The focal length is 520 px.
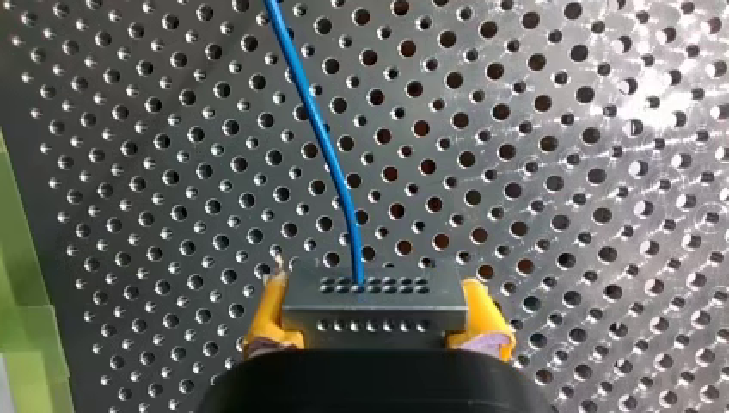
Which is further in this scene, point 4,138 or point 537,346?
point 4,138

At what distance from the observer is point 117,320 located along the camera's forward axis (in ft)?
1.00

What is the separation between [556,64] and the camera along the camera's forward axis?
254 millimetres

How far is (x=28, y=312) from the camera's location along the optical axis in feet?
1.02

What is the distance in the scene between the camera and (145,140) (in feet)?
0.94

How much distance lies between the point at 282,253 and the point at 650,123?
0.20 m

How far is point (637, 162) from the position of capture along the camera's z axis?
257 millimetres

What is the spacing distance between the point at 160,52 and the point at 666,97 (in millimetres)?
258

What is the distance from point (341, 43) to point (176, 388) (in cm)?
21.8

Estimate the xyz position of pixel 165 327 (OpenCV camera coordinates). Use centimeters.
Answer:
(-11.7, 6.2, 30.2)

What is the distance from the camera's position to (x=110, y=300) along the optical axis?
0.30 meters

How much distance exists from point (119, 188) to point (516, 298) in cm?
22.7

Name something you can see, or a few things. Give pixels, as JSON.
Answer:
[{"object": "blue cable", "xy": [325, 147]}, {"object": "grey connector", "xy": [373, 296]}]

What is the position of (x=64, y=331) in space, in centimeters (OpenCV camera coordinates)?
(-18.1, 6.6, 31.1)

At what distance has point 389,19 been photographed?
26.1 centimetres

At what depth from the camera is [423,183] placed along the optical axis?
0.27 metres

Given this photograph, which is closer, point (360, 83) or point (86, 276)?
point (360, 83)
